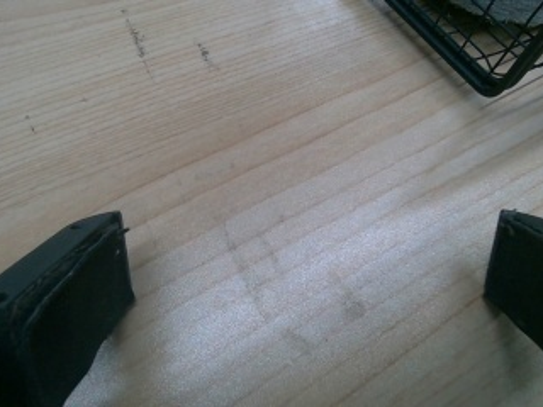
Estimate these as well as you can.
Q1. Camera-to-spot at pixel column 214, row 50 range?
A1. It's roughly 13.7 cm from the lens.

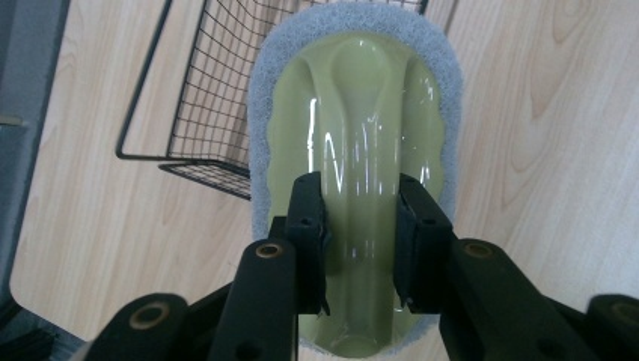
Q2. Camera-to-spot at pixel column 531, row 271 range?
A2. It's roughly 24.7 cm from the lens.

